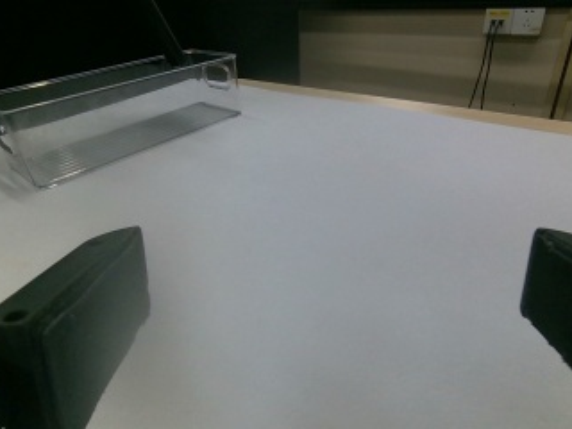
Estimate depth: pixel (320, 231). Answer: Approximately 26.9 centimeters.
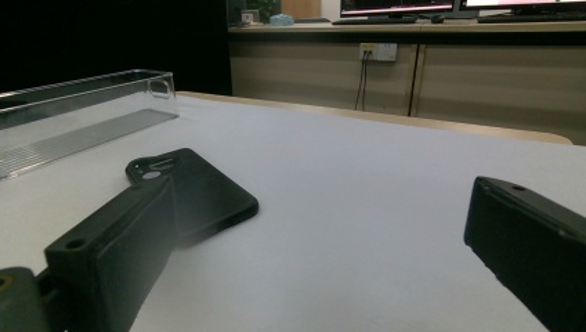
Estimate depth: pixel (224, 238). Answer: Approximately 23.5 centimeters.
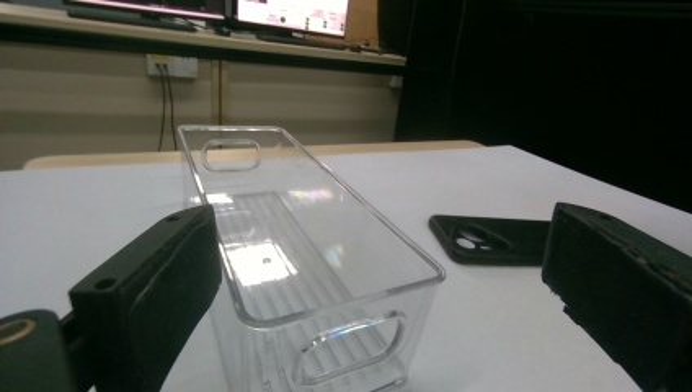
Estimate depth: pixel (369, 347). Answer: Approximately 21.4 centimeters.
